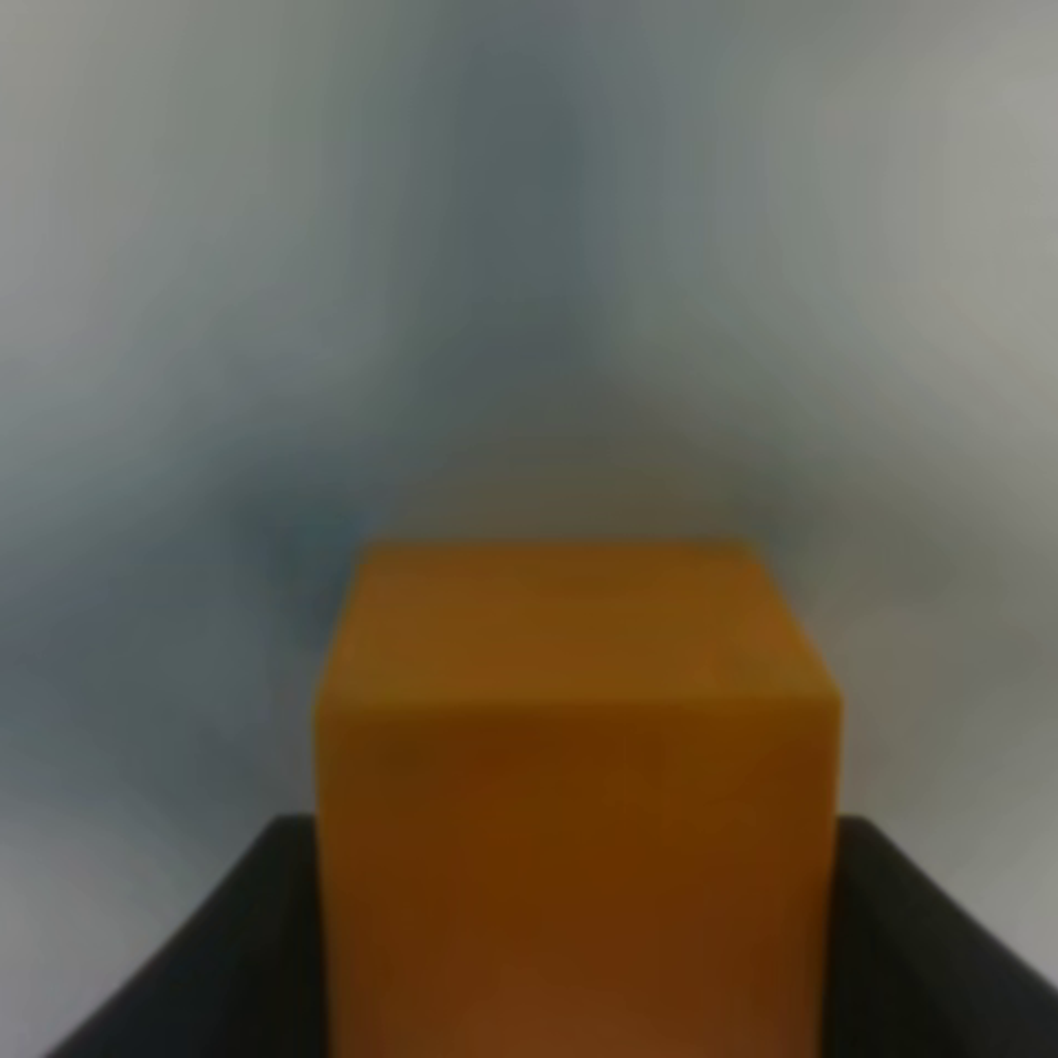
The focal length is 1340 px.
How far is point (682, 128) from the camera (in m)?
0.138
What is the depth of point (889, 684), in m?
0.156
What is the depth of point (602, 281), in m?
0.142
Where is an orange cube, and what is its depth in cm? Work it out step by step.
Position in the image: (576, 739)
Edges: (320, 800), (834, 800)
Apparent size = 834 - 320 = 514 px
Real size ≈ 4.4 cm
Distance from the camera = focal length * real size / apparent size = 1340 * 4.4 / 514 = 11.5 cm
